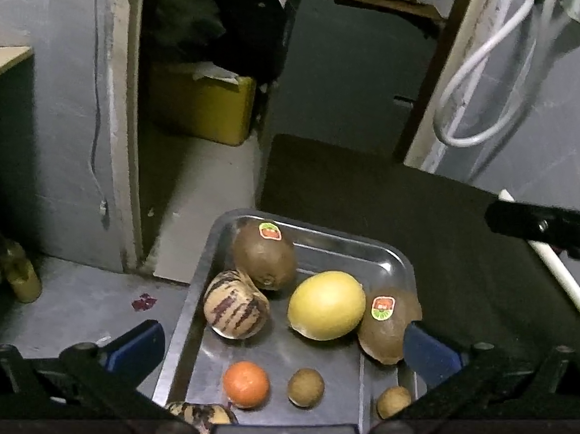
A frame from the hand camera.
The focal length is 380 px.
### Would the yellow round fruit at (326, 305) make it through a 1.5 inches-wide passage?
no

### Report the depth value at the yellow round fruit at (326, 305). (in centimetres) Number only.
28.2

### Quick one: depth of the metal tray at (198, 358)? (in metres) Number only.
0.275

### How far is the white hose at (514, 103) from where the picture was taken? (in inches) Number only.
24.2

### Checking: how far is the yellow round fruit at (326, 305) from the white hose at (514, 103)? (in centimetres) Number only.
62.5

